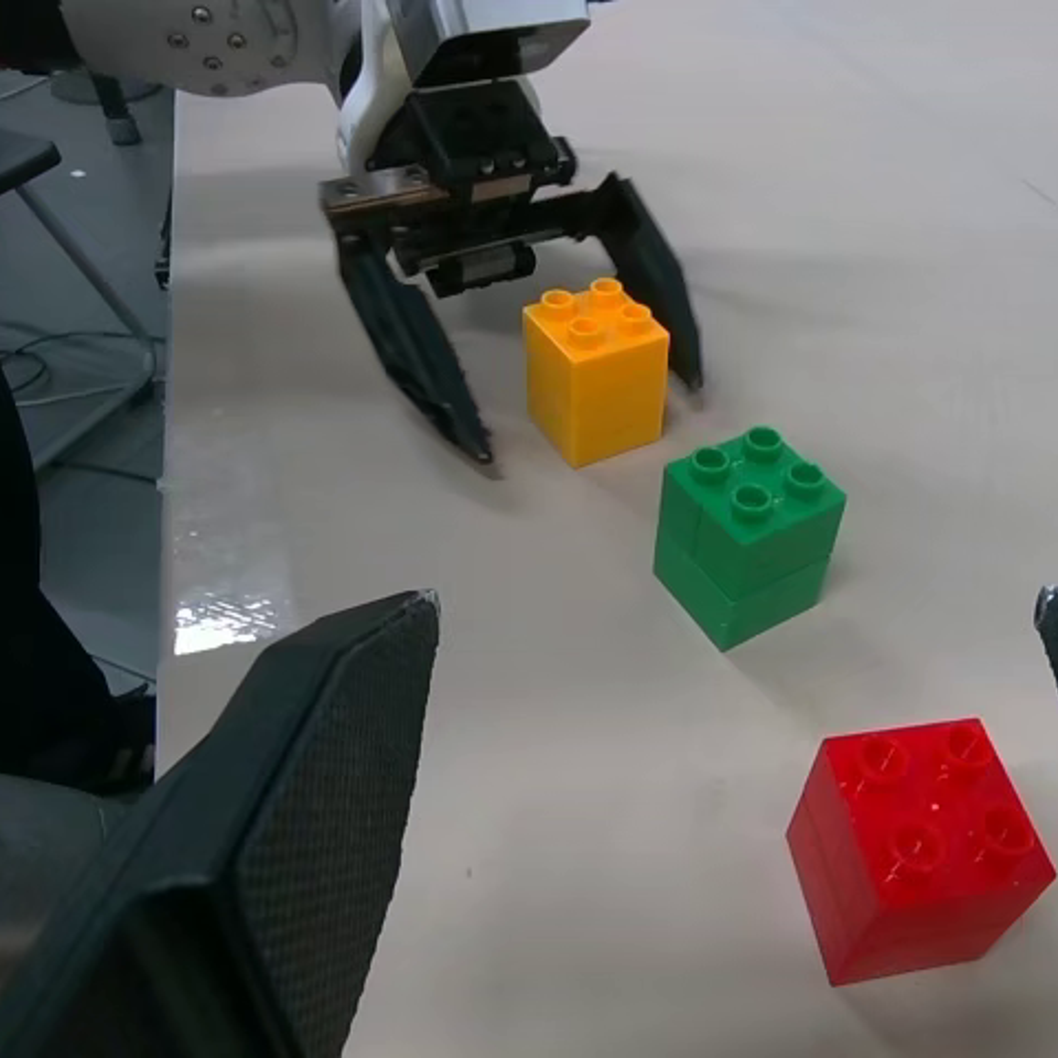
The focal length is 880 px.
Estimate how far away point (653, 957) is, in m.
0.155
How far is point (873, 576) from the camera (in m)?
0.226
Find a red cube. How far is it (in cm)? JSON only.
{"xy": [920, 847], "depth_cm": 13.5}
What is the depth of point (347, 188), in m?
0.235
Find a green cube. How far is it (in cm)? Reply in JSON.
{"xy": [750, 534], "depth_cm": 18.4}
